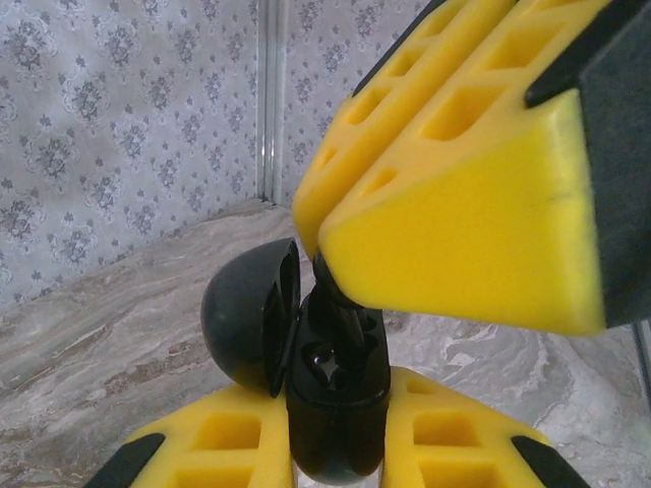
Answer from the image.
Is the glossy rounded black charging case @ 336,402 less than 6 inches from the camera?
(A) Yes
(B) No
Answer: (A)
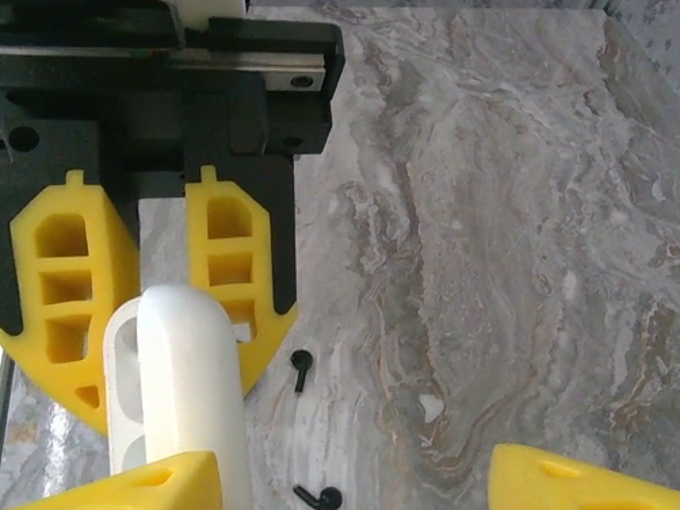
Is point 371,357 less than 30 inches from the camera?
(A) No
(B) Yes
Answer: (B)
